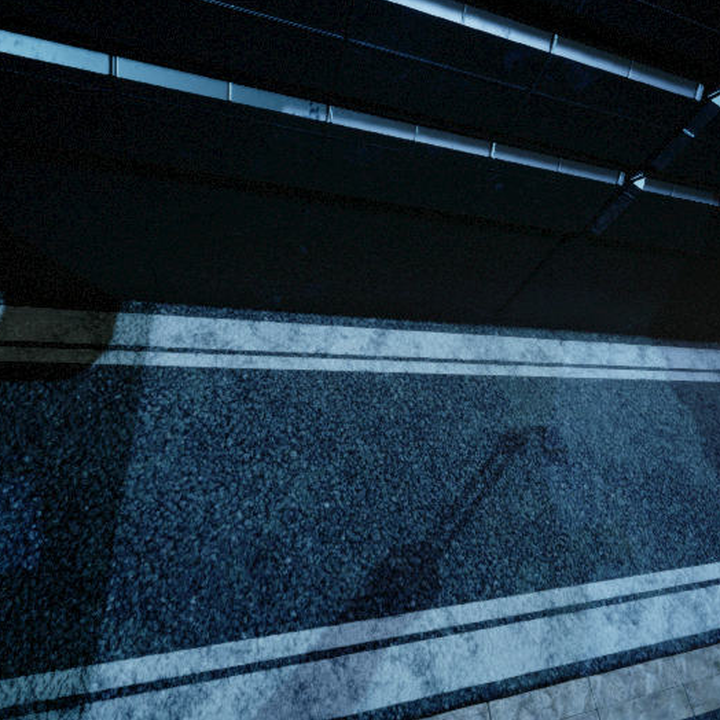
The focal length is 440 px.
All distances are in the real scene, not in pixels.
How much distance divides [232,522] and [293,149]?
145 inches

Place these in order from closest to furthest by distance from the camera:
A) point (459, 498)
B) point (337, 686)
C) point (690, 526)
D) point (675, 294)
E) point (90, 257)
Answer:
1. point (337, 686)
2. point (90, 257)
3. point (459, 498)
4. point (690, 526)
5. point (675, 294)

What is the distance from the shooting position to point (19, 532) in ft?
14.0

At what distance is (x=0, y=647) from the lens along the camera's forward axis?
12.7 feet

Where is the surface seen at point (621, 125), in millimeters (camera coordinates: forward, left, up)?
(3648, -2327, 2087)

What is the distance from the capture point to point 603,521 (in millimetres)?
5805

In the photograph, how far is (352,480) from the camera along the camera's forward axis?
5.23 meters

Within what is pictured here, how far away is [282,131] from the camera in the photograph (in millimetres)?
3483

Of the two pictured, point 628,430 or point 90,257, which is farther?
point 628,430

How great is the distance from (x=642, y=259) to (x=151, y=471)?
21.6 feet

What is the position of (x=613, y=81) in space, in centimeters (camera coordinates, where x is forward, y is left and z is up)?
(329, -204, 225)

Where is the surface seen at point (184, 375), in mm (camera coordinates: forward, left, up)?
(5322, 2038, -165)

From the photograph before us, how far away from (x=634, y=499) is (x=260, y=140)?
6.52 m

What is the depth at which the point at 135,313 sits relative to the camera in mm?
5538

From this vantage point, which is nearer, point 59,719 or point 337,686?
point 59,719

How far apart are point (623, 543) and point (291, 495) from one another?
14.3 ft

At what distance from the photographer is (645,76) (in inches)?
130

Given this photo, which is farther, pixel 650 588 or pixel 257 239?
pixel 650 588

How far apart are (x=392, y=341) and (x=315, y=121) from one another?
11.2 feet

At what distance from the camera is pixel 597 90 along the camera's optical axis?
3341 millimetres

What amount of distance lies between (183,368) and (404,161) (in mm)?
3464

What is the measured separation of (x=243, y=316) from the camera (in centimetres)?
591

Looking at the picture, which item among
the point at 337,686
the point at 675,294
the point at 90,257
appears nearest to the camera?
the point at 337,686
